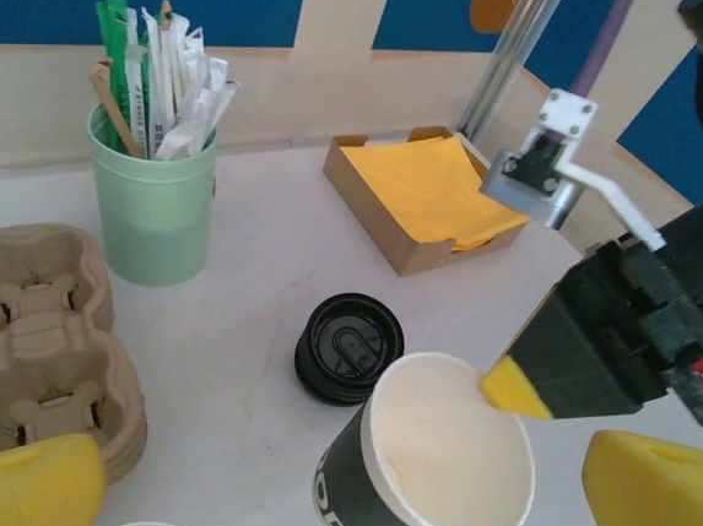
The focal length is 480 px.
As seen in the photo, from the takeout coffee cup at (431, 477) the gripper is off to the left.
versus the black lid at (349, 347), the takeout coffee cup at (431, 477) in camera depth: closer
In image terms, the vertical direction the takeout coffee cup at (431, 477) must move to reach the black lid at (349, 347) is up.
